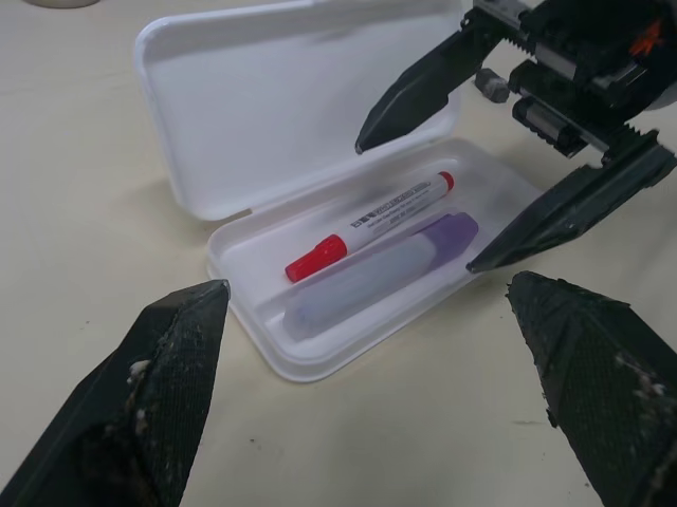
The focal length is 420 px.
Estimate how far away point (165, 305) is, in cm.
7.8
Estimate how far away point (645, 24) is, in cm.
12.6
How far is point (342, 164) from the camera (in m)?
0.256
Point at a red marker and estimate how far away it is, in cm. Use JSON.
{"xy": [370, 226], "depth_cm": 23.6}
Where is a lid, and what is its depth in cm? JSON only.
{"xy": [261, 94], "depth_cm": 20.3}
